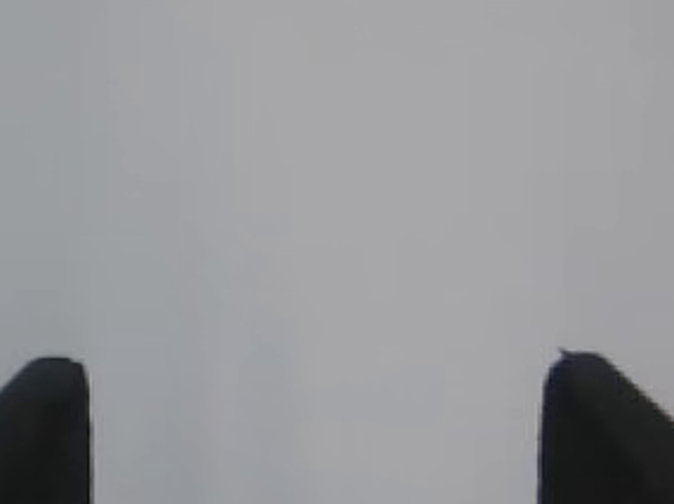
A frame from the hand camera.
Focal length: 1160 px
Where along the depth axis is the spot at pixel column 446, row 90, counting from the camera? Approx. 460 millimeters.
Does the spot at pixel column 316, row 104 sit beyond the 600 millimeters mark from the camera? Nope.
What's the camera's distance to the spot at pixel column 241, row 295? Approx. 405 millimeters.
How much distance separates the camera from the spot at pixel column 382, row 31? Approx. 476 millimeters.
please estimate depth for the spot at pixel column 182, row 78 Approx. 455 millimeters.
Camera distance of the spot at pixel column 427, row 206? Approx. 430 millimeters.
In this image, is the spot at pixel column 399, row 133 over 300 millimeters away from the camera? Yep.
